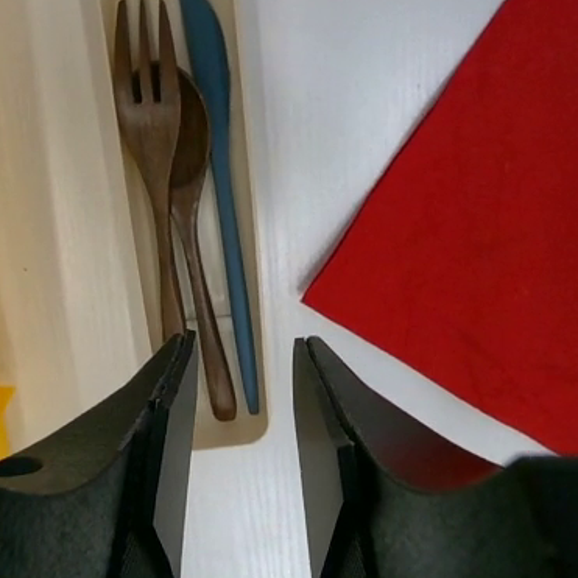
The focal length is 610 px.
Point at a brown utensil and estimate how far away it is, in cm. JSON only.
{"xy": [190, 159], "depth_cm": 24.2}
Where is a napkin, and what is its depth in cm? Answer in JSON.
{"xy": [547, 253], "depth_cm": 27.5}
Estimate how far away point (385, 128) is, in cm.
25.2
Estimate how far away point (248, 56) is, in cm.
23.9
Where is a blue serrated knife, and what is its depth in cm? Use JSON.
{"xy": [204, 38], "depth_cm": 23.2}
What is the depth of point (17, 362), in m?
0.28
